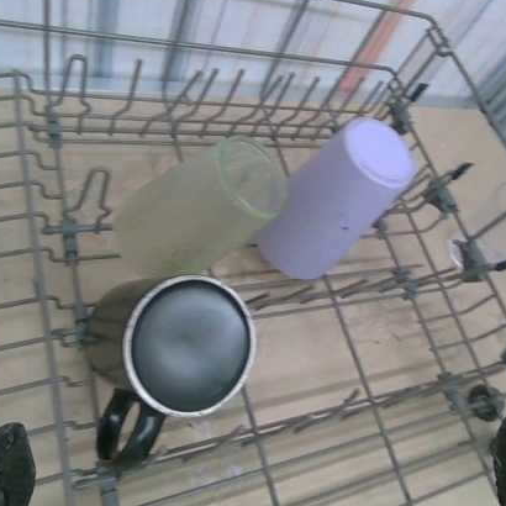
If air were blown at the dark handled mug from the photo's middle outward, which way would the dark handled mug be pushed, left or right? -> left
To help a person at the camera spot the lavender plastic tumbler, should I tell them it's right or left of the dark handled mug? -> right
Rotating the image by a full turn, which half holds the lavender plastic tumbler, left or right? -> right
